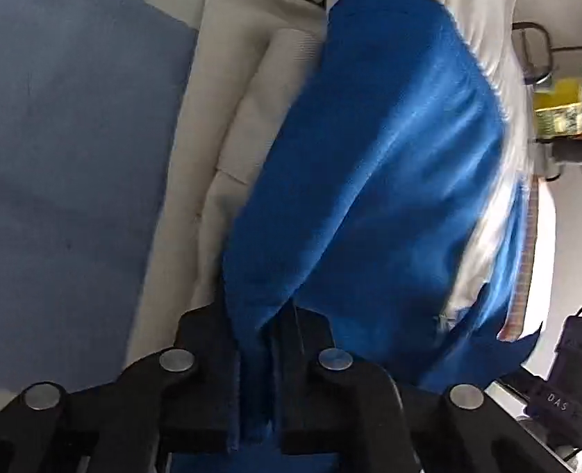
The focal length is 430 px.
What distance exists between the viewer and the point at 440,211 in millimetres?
149

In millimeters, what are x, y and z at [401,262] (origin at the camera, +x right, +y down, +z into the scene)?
(39, 10, 147)

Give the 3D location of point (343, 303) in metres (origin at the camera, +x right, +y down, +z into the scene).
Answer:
(0.017, 0.022, 0.140)

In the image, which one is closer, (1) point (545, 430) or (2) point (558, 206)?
(1) point (545, 430)

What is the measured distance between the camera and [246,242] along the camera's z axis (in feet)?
0.336

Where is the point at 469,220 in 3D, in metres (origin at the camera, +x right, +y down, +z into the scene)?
(0.072, -0.004, 0.163)

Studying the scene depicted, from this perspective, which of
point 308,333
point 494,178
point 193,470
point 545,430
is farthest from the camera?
point 545,430

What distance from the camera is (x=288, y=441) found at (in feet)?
0.237

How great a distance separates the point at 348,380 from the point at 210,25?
11.6cm

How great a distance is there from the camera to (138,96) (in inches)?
4.59

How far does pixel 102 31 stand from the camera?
4.04 inches

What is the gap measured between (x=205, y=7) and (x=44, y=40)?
0.192 feet

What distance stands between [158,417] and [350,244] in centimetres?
8.3

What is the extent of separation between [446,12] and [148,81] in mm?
93

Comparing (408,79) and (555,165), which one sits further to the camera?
(555,165)

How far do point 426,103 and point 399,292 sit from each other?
68 mm

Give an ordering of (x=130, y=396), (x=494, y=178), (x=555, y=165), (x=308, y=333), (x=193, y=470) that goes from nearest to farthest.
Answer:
1. (x=130, y=396)
2. (x=308, y=333)
3. (x=193, y=470)
4. (x=494, y=178)
5. (x=555, y=165)

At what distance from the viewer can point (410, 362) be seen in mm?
171

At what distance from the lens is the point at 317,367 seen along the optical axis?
0.270 ft

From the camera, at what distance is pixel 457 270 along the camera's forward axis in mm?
170

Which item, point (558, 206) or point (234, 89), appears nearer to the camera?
point (234, 89)

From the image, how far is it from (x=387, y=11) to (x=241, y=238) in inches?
2.88

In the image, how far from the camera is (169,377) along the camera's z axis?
76mm
